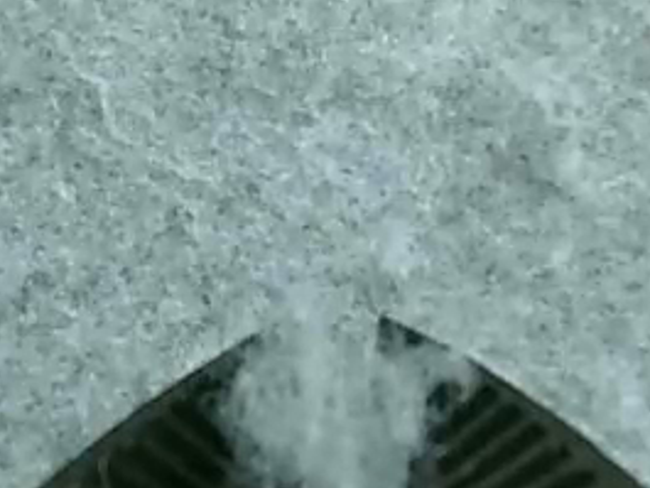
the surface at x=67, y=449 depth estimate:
14.4 centimeters
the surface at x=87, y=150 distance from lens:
14.3 centimeters
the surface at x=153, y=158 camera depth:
14.2 centimeters
